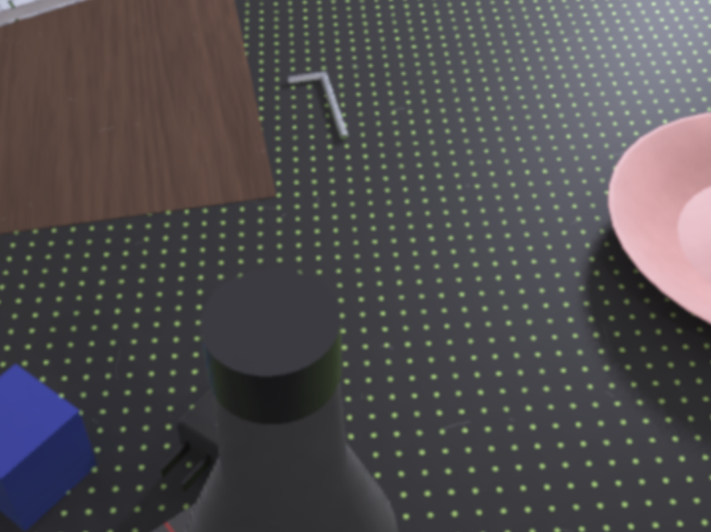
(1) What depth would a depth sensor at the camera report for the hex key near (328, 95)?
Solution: approximately 0.646 m
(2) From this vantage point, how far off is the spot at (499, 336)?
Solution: approximately 0.508 m
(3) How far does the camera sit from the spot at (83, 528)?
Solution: approximately 0.432 m
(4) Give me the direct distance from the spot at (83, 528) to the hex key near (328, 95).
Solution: approximately 0.327 m
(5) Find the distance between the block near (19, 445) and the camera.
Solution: approximately 0.412 m
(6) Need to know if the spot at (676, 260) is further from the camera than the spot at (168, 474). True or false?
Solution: true
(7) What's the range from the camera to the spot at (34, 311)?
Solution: approximately 0.520 m
